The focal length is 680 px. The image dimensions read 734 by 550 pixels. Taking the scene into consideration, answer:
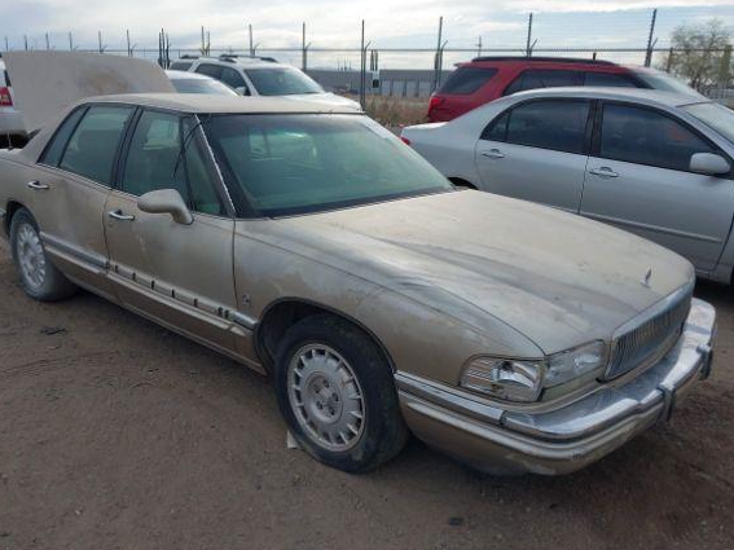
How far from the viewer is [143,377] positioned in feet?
12.7

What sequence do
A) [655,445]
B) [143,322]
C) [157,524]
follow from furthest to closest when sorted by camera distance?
[143,322] > [655,445] > [157,524]

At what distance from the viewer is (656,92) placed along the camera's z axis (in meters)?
5.69

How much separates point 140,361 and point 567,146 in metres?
3.87

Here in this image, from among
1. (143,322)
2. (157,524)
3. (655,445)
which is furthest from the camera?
(143,322)

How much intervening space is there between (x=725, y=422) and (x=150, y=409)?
2964mm

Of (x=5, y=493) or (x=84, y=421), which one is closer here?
(x=5, y=493)

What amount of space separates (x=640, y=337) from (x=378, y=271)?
1089 mm

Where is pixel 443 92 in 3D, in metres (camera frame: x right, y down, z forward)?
(1.03, -2.45, 9.08)

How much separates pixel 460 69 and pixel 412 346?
7.38 meters

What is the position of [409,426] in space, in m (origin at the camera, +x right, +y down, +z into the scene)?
(0.17, 0.60, 2.69)

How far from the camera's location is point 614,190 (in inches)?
213

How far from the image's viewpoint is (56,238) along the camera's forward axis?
446 cm

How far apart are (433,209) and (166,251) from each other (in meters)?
1.42

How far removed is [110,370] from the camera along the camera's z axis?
12.9ft

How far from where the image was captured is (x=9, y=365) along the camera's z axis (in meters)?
3.99

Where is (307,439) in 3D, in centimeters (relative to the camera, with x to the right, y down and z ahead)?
(-27, 75, 313)

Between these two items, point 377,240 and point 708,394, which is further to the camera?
point 708,394

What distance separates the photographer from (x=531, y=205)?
13.1 ft

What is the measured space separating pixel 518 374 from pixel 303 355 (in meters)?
1.03

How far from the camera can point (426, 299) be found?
2549 millimetres

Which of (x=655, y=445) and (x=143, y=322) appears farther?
(x=143, y=322)

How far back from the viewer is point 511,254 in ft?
9.83
